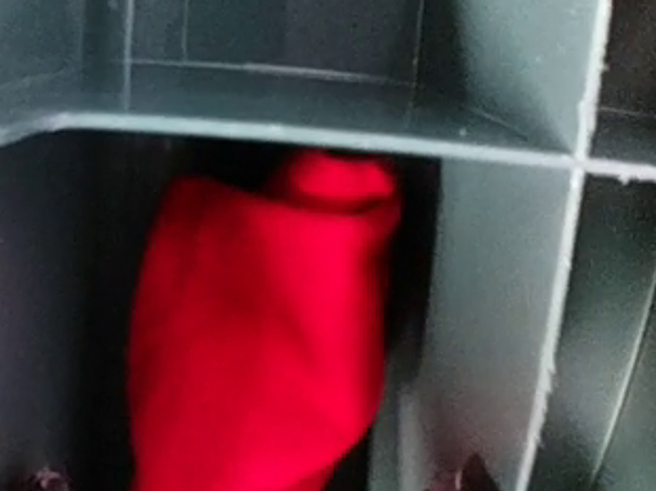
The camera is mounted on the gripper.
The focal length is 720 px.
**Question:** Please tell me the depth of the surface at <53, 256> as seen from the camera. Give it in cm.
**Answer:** 9.7 cm

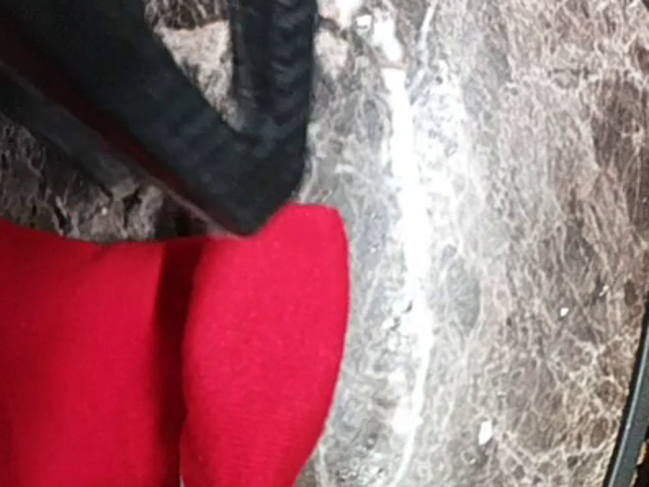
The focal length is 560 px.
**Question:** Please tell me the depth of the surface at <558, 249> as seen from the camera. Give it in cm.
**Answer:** 12.8 cm

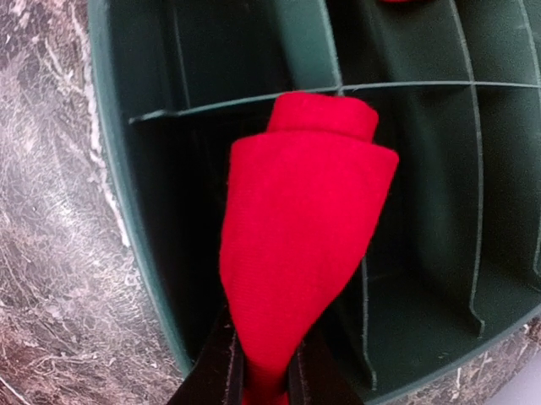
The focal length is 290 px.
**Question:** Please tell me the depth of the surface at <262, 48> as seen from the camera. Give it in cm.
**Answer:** 12.9 cm

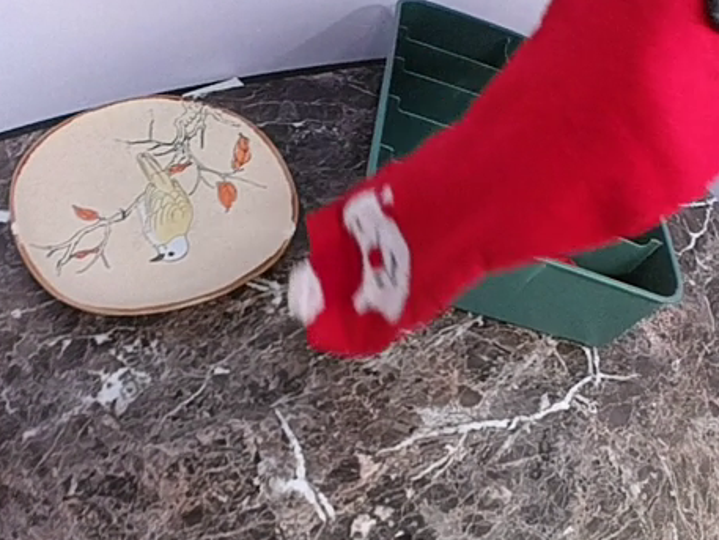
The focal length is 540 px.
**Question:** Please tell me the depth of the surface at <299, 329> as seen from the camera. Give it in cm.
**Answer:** 33.8 cm

